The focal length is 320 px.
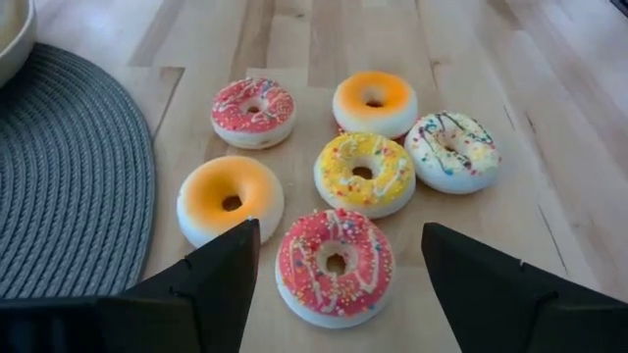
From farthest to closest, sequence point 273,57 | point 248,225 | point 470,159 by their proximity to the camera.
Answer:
point 273,57 → point 470,159 → point 248,225

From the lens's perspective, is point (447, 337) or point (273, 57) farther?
point (273, 57)

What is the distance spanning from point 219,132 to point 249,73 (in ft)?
0.23

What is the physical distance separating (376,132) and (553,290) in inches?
4.69

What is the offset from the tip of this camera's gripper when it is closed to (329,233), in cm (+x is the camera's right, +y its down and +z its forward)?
(-0.5, 0.4, 2.6)

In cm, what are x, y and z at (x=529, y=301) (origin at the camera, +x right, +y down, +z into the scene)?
(4.2, 2.4, 6.2)

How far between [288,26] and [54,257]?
0.721 feet

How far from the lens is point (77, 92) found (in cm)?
20.6

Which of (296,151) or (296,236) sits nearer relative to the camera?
(296,236)

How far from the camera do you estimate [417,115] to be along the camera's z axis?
0.20 m

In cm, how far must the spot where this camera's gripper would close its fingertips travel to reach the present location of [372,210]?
3.7

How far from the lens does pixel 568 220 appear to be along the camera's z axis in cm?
15.7

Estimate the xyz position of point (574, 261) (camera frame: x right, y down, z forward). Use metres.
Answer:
(0.119, 0.038, 0.145)

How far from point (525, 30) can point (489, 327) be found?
0.28 m

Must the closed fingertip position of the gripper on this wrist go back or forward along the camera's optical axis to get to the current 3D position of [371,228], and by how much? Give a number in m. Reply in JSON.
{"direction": "forward", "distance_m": 0.026}

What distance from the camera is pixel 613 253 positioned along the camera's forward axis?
14.7 centimetres

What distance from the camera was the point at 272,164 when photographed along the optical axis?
17.5 centimetres

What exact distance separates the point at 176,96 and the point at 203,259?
0.17 meters

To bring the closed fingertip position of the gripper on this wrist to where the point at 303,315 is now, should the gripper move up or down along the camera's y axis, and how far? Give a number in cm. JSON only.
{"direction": "down", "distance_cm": 3.3}

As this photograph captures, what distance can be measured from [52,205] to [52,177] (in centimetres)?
1.9

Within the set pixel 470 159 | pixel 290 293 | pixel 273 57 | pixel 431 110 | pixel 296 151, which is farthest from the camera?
pixel 273 57

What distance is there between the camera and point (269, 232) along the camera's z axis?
14.2cm

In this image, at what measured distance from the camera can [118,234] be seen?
0.15 meters

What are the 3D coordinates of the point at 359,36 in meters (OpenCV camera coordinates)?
(0.034, -0.113, 0.252)

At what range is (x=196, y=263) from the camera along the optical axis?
2.81 inches

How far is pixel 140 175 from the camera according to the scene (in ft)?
0.55

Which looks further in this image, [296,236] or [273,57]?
[273,57]
